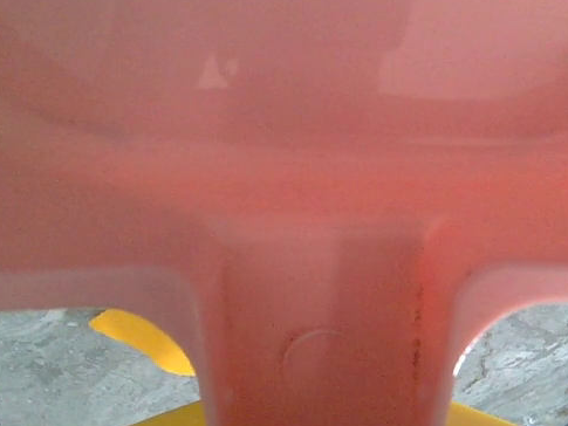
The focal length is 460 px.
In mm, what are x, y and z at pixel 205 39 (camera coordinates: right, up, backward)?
(-11, 26, -70)

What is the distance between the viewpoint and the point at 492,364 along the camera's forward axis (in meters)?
0.172

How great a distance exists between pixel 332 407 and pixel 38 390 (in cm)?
15.1

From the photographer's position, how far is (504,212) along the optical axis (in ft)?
0.169

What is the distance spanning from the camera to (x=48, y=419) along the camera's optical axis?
179mm

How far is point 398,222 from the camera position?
50 millimetres

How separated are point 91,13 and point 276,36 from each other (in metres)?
0.027

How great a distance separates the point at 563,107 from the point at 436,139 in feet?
0.065

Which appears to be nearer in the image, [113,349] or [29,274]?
[29,274]

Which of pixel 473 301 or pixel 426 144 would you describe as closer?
pixel 473 301

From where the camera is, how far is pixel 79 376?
161 millimetres

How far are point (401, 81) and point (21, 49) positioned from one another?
5.6 cm

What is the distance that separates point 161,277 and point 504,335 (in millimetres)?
151

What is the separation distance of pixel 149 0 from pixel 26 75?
0.070 feet

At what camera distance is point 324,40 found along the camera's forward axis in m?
0.069

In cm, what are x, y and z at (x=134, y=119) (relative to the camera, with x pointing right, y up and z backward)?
(-2.2, 1.4, -7.1)

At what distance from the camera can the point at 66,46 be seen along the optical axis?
0.071 meters

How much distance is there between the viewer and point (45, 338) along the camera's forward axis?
5.79 inches

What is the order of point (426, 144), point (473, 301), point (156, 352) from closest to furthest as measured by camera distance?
point (473, 301)
point (426, 144)
point (156, 352)

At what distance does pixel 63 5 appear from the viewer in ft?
0.230

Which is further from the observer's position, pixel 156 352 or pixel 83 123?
pixel 156 352

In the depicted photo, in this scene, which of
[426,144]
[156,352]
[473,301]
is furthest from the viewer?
[156,352]

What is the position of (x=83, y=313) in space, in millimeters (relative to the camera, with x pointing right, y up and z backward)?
(-60, -30, -140)
